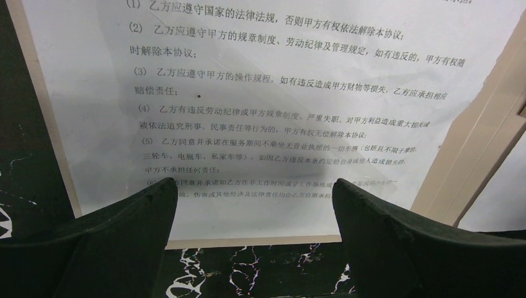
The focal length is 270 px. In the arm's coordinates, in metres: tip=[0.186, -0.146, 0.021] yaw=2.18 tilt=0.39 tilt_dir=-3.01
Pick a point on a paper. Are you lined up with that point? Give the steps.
Paper: at (252, 99)
Going straight down, the gripper lands at: (251, 176)
Offset right in the picture ≈ 0.001 m
Offset up in the picture ≈ 0.047 m
Picture right, in the arm's axes = (cos(yaw), sin(yaw)) = (cos(2.18), sin(2.18)) = (-0.572, 0.820)
Picture up, in the arm's axes = (-sin(yaw), cos(yaw)) = (-0.820, -0.572)
Move = offset right × picture right + offset up × picture up = 0.001 × (-0.572, 0.820) + 0.047 × (-0.820, -0.572) = (-0.039, -0.026) m
Target = tip + move = (0.186, -0.146) + (-0.039, -0.026) = (0.147, -0.172) m
Distance to move = √((-0.039)² + (-0.026)²) = 0.047 m
Lined up (within 0.02 m)? 0.047 ≥ 0.02, so no
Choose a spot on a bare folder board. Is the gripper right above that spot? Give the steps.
Bare folder board: at (484, 130)
Going straight down, the gripper lands at: (251, 176)
Offset right in the picture ≈ 0.147 m
Offset up in the picture ≈ 0.020 m
Picture right, in the arm's axes = (cos(yaw), sin(yaw)) = (cos(2.18), sin(2.18)) = (-0.572, 0.820)
Picture up, in the arm's axes = (-sin(yaw), cos(yaw)) = (-0.820, -0.572)
Move = offset right × picture right + offset up × picture up = 0.147 × (-0.572, 0.820) + 0.020 × (-0.820, -0.572) = (-0.100, 0.109) m
Target = tip + move = (0.186, -0.146) + (-0.100, 0.109) = (0.086, -0.037) m
Distance to move = √((-0.100)² + 0.109²) = 0.148 m
Lined up (within 0.02 m)? 0.148 ≥ 0.02, so no
